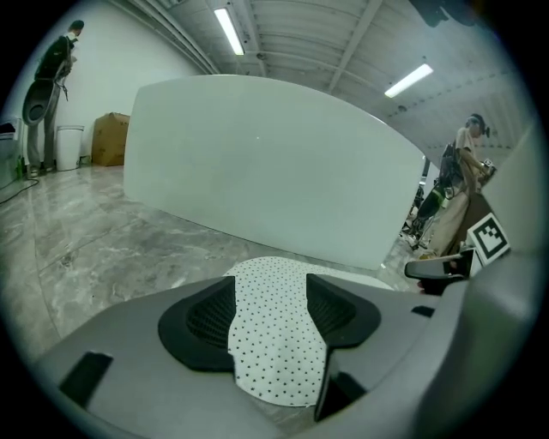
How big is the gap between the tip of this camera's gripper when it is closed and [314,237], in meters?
0.343

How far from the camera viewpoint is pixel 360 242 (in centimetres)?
42.6

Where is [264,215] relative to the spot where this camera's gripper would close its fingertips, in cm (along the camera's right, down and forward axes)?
(-3.6, -5.2, 30.2)

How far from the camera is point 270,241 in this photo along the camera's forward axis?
440 millimetres

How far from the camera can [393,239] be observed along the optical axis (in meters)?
0.425

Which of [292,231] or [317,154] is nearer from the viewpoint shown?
[317,154]

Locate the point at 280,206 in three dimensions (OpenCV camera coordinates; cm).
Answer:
(2.3, -2.8, 39.9)

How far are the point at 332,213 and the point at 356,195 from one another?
0.098 metres

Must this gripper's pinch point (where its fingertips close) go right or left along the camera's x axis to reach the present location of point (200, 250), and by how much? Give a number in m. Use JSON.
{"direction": "left", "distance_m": 0.210}

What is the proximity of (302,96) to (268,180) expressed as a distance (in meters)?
0.272

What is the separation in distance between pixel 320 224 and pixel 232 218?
0.293 metres

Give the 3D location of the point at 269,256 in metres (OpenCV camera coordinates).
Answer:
(-0.011, 0.123, 0.371)

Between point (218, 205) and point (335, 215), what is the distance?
0.387 meters

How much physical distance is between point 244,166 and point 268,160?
0.249ft

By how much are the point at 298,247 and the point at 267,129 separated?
1.272 ft

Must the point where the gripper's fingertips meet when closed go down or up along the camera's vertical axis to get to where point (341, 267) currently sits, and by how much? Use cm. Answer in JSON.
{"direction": "down", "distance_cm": 14.5}

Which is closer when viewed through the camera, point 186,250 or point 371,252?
point 186,250

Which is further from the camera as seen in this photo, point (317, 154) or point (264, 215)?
point (264, 215)

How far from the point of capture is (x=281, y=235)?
430 millimetres

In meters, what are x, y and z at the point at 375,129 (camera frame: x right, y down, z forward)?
(0.321, -0.270, 0.301)

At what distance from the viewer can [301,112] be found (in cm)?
30.7

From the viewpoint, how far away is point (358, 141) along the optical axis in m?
0.321

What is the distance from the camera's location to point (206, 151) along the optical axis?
355 millimetres

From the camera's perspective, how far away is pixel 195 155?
0.360m

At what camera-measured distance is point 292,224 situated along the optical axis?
1.363ft
